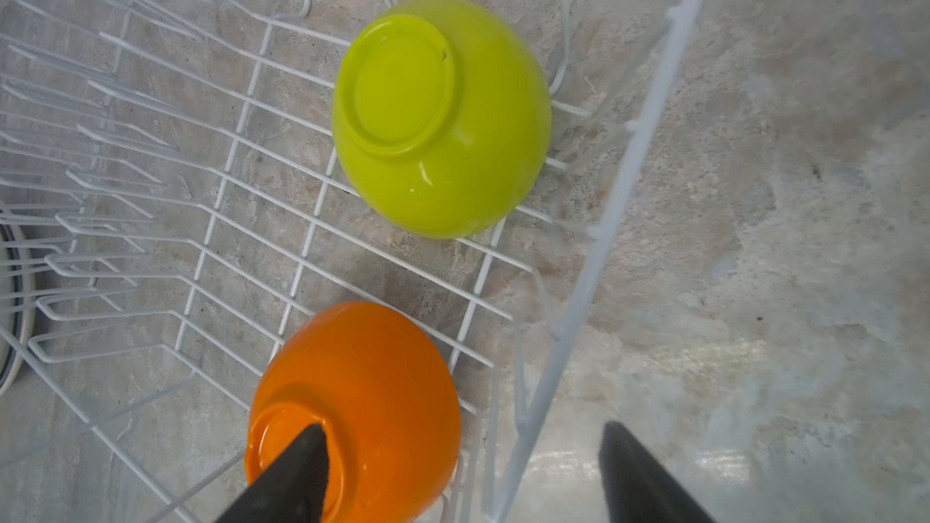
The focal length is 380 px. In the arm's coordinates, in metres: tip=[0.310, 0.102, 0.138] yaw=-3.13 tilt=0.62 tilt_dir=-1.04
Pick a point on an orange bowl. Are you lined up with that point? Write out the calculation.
Orange bowl: pixel (374, 405)
Spot straight below the gripper: (533, 340)
Offset right in the image ≈ -0.060 m
Offset up in the image ≈ -0.018 m
Image right, in the arm's axes = (cos(yaw), sin(yaw)) = (cos(-3.13), sin(-3.13)) = (-1.000, -0.012)
Image up, in the arm's axes = (-sin(yaw), cos(yaw)) = (0.012, -1.000)
Move = offset right × image right + offset up × image up = -0.060 × (-1.000, -0.012) + (-0.018) × (0.012, -1.000) = (0.060, 0.019) m
Goal = tip + move = (0.310, 0.102) + (0.060, 0.019) = (0.370, 0.121) m
Length of the move = √(0.060² + 0.019²) = 0.063 m
Lined up (within 0.02 m)? 0.063 ≥ 0.02, so no
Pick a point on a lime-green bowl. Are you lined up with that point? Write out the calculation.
Lime-green bowl: pixel (444, 116)
Spot straight below the gripper: (533, 340)
Offset right in the image ≈ -0.019 m
Offset up in the image ≈ 0.093 m
Image right, in the arm's axes = (cos(yaw), sin(yaw)) = (cos(-3.13), sin(-3.13)) = (-1.000, -0.012)
Image up, in the arm's axes = (-sin(yaw), cos(yaw)) = (0.012, -1.000)
Move = offset right × image right + offset up × image up = -0.019 × (-1.000, -0.012) + 0.093 × (0.012, -1.000) = (0.020, -0.093) m
Goal = tip + move = (0.310, 0.102) + (0.020, -0.093) = (0.330, 0.009) m
Length of the move = √(0.020² + (-0.093)²) = 0.095 m
Lined up (within 0.02 m)? 0.095 ≥ 0.02, so no
